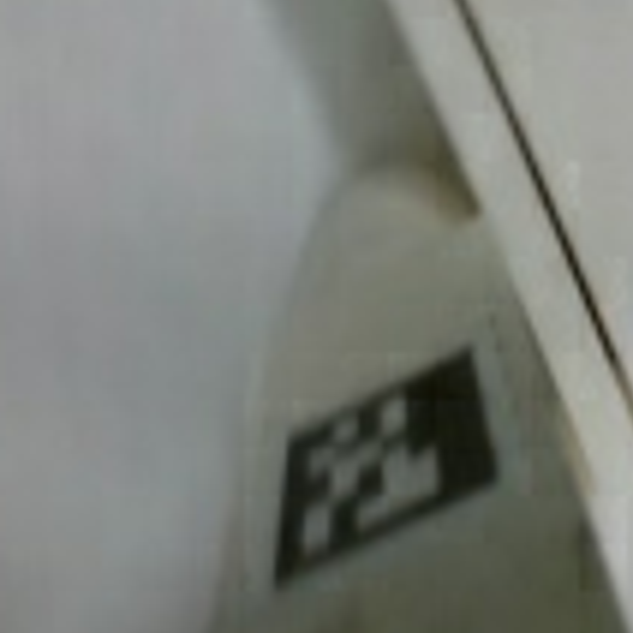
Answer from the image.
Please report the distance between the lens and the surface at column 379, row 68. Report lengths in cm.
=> Estimated at 14.5 centimetres.
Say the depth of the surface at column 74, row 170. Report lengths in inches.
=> 5.9 inches or so.
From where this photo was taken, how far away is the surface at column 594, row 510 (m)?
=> 0.130 metres from the camera.
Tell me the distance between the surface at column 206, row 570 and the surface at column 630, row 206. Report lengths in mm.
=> About 79 millimetres, straight-line.
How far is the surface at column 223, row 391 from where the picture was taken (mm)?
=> Maybe 155 millimetres.
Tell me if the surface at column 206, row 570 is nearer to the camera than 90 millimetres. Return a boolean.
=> False
